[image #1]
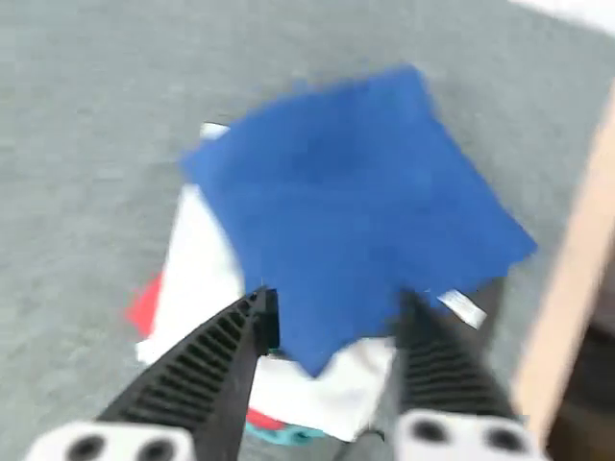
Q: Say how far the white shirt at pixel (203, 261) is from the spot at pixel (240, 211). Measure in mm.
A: ~42 mm
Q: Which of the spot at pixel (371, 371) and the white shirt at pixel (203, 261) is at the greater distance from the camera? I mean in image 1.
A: the white shirt at pixel (203, 261)
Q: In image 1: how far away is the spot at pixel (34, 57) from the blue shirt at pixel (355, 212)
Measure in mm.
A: ~311 mm
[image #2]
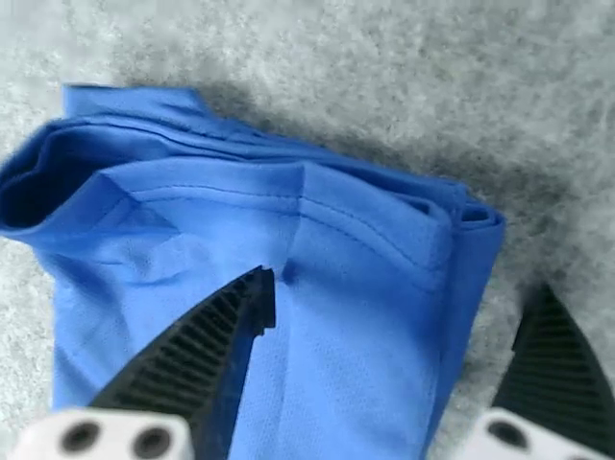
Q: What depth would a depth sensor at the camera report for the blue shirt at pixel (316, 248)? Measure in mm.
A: ~121 mm
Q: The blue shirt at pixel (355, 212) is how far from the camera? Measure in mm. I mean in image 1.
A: ~296 mm
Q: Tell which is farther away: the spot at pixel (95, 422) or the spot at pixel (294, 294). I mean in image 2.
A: the spot at pixel (294, 294)
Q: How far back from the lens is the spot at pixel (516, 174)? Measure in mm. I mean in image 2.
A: ~106 mm
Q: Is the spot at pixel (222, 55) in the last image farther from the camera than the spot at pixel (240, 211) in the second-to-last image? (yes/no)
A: no
